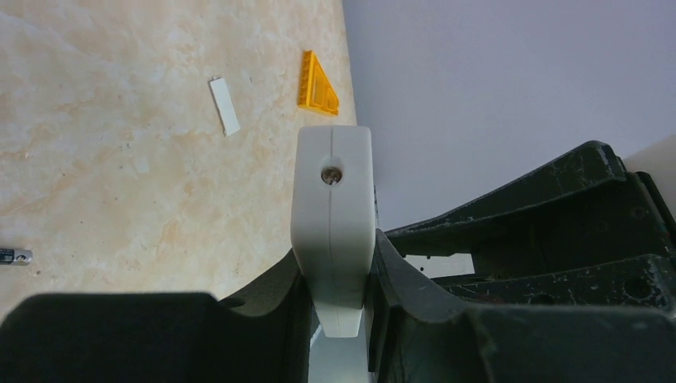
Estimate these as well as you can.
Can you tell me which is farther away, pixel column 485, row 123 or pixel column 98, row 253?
pixel column 485, row 123

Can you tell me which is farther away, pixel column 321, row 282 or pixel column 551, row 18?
pixel column 551, row 18

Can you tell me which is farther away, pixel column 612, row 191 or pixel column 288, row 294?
pixel column 612, row 191

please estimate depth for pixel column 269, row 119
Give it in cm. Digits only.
47.5

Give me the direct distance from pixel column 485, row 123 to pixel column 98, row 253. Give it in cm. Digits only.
73.6

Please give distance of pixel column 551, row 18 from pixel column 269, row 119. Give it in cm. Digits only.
57.7

